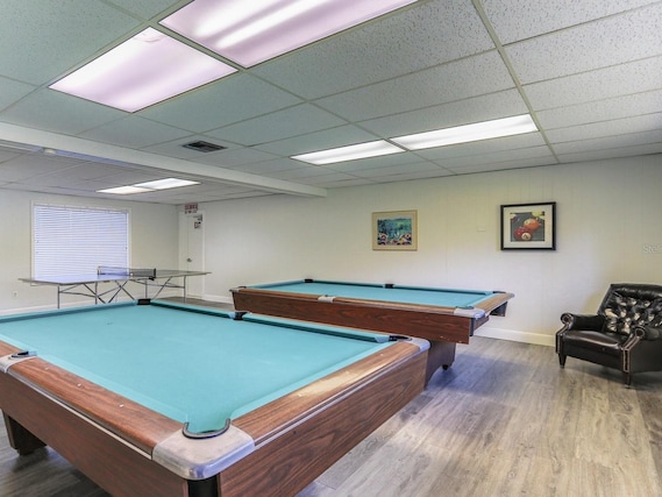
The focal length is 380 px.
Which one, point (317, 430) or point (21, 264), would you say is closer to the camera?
point (317, 430)

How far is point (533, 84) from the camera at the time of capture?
7.86ft

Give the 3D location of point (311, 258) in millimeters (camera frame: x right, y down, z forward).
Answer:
(-371, 193, 6975)

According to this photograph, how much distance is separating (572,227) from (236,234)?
5.98 metres

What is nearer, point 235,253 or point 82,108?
point 82,108

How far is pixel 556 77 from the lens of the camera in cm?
229

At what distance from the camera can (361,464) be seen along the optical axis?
2.19 metres

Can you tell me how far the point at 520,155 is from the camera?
14.0ft

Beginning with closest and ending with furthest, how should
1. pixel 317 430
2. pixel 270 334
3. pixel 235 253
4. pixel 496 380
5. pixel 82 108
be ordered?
pixel 317 430, pixel 270 334, pixel 82 108, pixel 496 380, pixel 235 253

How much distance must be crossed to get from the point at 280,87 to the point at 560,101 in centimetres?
191

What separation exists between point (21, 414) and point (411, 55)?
240 cm

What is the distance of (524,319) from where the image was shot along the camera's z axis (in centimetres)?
498

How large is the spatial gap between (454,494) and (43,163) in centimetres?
518

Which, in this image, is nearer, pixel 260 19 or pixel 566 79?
pixel 260 19

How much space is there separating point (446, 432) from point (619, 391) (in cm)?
181

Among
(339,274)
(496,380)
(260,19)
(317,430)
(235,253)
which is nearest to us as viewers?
(317,430)

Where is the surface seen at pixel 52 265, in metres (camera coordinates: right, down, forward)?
(-5.32, 0.34, 7.10)

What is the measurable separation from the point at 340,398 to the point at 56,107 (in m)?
2.86

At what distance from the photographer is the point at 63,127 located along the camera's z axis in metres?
3.09

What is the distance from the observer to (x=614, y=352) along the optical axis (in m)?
3.43

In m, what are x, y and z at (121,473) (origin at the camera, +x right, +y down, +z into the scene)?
(-0.55, 0.59, 0.99)

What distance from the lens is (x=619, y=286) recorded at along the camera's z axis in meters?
4.14

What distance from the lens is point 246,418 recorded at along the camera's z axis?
1.01 m
